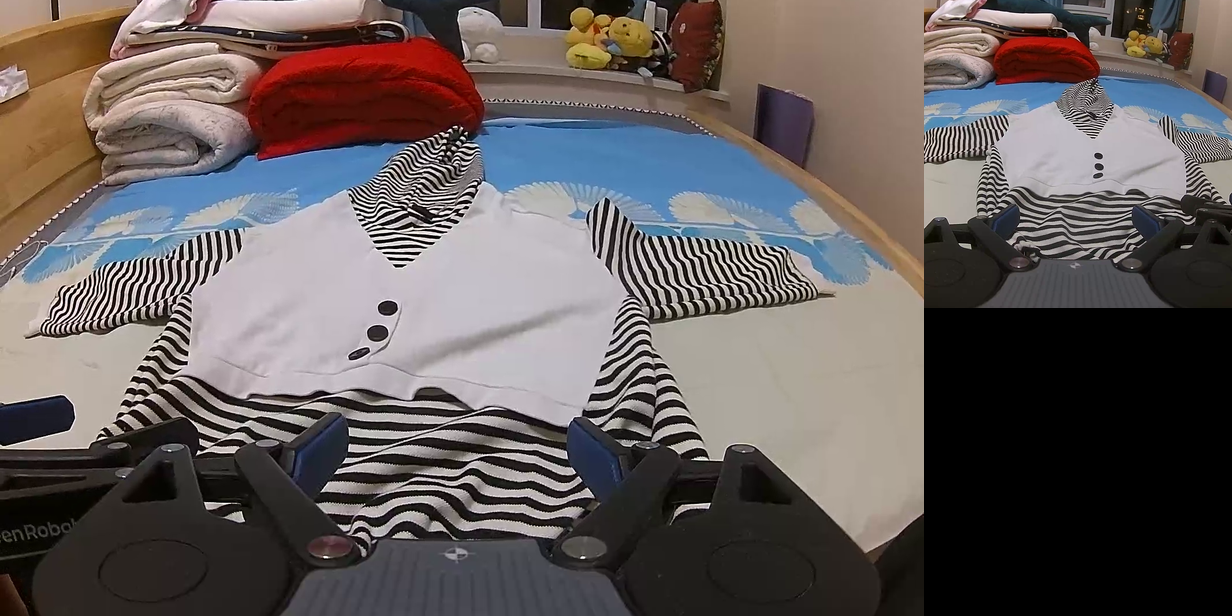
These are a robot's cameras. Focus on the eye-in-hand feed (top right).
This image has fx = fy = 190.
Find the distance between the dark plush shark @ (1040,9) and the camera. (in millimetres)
874 millimetres
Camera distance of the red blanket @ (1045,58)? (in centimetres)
86.6 centimetres
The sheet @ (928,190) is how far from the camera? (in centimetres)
30.8 centimetres
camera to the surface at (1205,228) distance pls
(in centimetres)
7.3 centimetres
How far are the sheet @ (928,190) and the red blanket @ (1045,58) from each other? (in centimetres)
80.5 centimetres
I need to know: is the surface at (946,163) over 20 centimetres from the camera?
yes
